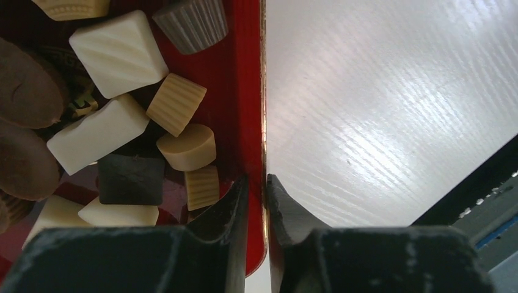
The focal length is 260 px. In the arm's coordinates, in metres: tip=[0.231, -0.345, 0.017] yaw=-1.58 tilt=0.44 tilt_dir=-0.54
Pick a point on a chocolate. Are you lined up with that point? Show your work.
Chocolate: at (35, 101)
Going straight down, the gripper lands at: (256, 176)
Gap right in the picture ≈ -0.082 m
Gap up in the picture ≈ 0.059 m
Picture right, in the arm's axes = (cos(yaw), sin(yaw)) = (cos(-1.58), sin(-1.58)) = (-0.009, -1.000)
Picture up, in the arm's axes = (-sin(yaw), cos(yaw)) = (1.000, -0.009)
Move = gap right × picture right + gap up × picture up = -0.082 × (-0.009, -1.000) + 0.059 × (1.000, -0.009) = (0.060, 0.081) m
Goal = tip + move = (0.231, -0.345) + (0.060, 0.081) = (0.291, -0.264) m
Length of the move = √(0.060² + 0.081²) = 0.101 m
Lined up (within 0.02 m)? 0.101 ≥ 0.02, so no
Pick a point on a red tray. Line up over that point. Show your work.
Red tray: at (223, 67)
Going straight down, the gripper lands at: (256, 176)
Gap right in the picture ≈ -0.015 m
Gap up in the picture ≈ 0.064 m
Picture right, in the arm's axes = (cos(yaw), sin(yaw)) = (cos(-1.58), sin(-1.58)) = (-0.009, -1.000)
Picture up, in the arm's axes = (-sin(yaw), cos(yaw)) = (1.000, -0.009)
Move = gap right × picture right + gap up × picture up = -0.015 × (-0.009, -1.000) + 0.064 × (1.000, -0.009) = (0.064, 0.014) m
Goal = tip + move = (0.231, -0.345) + (0.064, 0.014) = (0.295, -0.331) m
Length of the move = √(0.064² + 0.014²) = 0.066 m
Lined up already (within 0.02 m)? 0.066 ≥ 0.02, so no
